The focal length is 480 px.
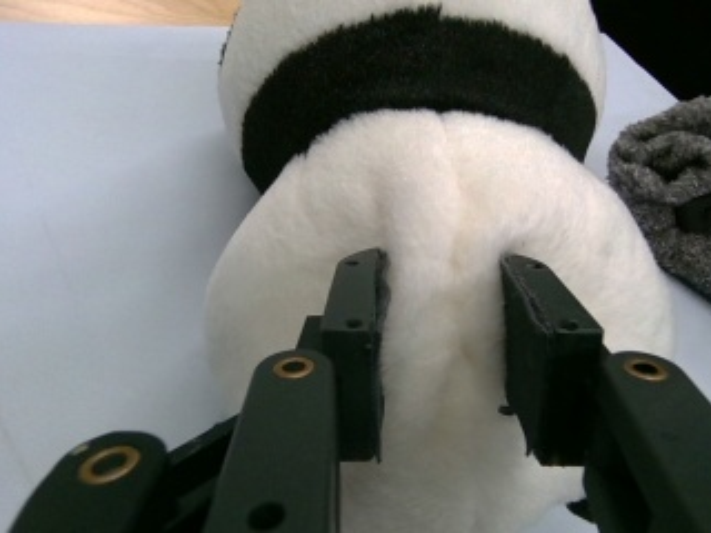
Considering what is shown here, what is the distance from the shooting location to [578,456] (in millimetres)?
80

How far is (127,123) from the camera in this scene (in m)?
0.24

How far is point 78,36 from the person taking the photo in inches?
10.19

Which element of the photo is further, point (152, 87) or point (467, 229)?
point (152, 87)

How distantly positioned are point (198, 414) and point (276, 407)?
0.12 meters

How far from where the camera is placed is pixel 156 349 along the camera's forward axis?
0.598 feet

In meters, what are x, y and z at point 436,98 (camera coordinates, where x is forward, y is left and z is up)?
(0.133, -0.023, 0.047)

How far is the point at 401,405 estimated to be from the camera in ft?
0.33

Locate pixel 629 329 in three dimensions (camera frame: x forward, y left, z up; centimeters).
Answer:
(12.1, -7.3, -1.7)

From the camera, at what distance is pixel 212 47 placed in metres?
0.29

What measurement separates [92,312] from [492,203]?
0.15 metres

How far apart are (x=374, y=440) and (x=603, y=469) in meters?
0.04

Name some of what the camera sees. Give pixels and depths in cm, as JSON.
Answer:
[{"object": "panda", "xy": [438, 223], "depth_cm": 9.7}]

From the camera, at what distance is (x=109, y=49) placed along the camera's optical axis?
0.857 ft

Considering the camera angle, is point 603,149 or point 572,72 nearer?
point 572,72

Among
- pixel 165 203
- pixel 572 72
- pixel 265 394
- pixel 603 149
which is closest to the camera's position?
pixel 265 394

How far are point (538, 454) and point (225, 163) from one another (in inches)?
8.12

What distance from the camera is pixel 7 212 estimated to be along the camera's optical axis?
0.633ft
